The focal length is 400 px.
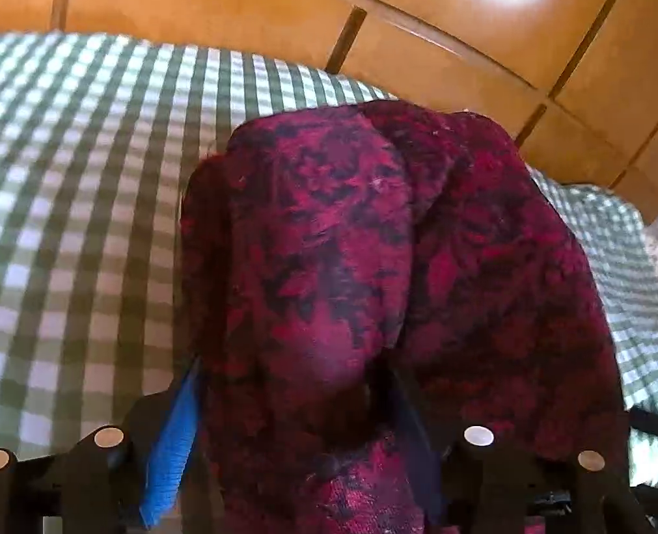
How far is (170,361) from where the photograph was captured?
0.192 meters

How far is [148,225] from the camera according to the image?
0.245 metres

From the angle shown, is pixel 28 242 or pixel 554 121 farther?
pixel 554 121

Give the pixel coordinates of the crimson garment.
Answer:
(361,283)

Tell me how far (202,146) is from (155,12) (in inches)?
10.54

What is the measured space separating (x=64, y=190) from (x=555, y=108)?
2.582 feet

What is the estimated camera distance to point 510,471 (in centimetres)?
6.6

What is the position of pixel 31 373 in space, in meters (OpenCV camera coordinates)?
(-0.143, 0.053, 0.150)

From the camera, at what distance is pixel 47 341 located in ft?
0.540

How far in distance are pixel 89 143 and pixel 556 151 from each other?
83.1 cm

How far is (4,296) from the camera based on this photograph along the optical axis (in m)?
0.165

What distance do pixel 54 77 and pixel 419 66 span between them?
19.55 inches

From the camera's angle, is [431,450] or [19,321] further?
[19,321]

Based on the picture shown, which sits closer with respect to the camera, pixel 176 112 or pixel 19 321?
pixel 19 321

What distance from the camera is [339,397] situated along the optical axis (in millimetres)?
116

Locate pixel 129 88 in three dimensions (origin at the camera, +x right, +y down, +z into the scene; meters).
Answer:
(-0.197, -0.180, 0.337)

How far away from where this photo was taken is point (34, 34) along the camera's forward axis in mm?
323

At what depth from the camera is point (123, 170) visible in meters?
0.265
